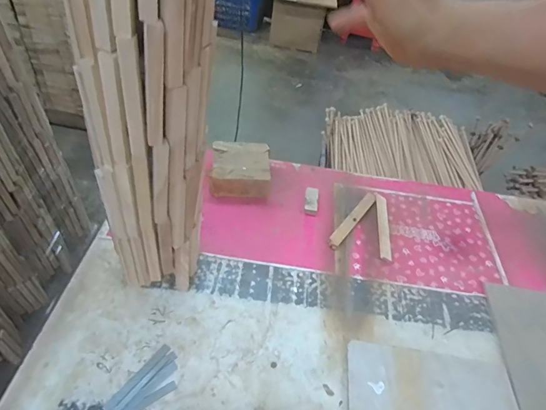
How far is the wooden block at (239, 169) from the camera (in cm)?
98.3
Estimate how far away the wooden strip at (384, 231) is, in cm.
94.7
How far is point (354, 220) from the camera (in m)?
0.949
